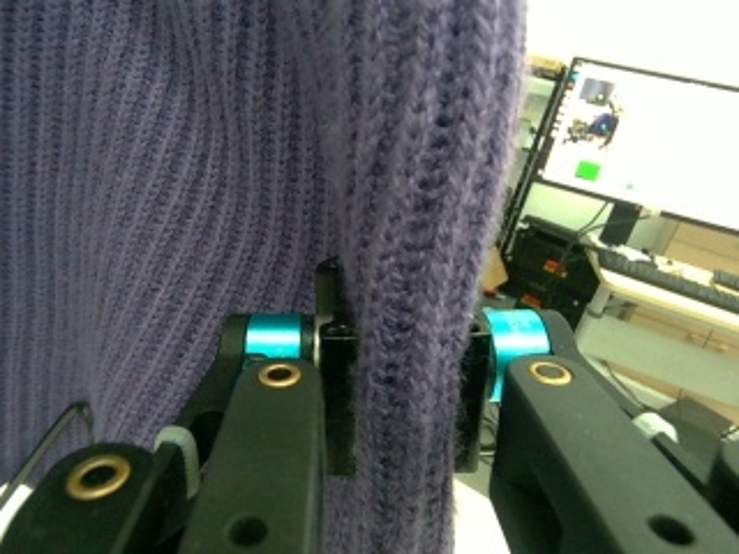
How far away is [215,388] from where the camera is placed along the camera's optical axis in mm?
75

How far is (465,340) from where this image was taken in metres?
0.079

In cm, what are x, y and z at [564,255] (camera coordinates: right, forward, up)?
(100.3, 268.0, 11.4)

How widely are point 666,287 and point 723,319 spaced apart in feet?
0.527

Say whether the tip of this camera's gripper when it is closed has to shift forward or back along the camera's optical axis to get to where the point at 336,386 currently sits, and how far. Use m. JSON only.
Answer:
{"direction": "back", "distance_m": 0.025}

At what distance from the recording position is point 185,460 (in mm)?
62

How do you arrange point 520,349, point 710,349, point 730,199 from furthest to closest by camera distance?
1. point 710,349
2. point 730,199
3. point 520,349

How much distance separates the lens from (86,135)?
126mm

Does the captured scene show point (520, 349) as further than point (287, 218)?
No

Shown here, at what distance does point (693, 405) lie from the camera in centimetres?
192.0

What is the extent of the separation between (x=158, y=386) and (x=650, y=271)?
1522mm

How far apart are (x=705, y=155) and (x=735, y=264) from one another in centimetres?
94.9

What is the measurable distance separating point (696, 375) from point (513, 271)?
1264mm

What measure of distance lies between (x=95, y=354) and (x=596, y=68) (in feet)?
5.351

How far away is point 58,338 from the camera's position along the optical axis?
0.159m

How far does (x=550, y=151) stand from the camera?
1.564 metres

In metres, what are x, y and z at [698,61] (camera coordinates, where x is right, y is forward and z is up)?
(1.594, 2.560, 1.052)

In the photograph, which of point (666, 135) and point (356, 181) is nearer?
point (356, 181)

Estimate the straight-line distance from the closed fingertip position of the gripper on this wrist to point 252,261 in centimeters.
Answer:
3.0

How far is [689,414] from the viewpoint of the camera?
6.440ft

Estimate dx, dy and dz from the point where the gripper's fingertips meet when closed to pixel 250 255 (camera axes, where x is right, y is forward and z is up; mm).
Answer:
(-27, 1, 13)

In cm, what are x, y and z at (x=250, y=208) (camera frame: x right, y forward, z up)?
(-2.7, 11.1, 1.5)

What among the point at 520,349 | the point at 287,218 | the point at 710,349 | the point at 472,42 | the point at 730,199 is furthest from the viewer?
the point at 710,349

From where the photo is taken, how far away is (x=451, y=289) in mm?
73

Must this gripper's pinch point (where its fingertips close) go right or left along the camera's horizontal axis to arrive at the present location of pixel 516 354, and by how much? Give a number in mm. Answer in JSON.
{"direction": "right", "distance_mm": 24}

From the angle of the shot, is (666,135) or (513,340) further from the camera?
(666,135)
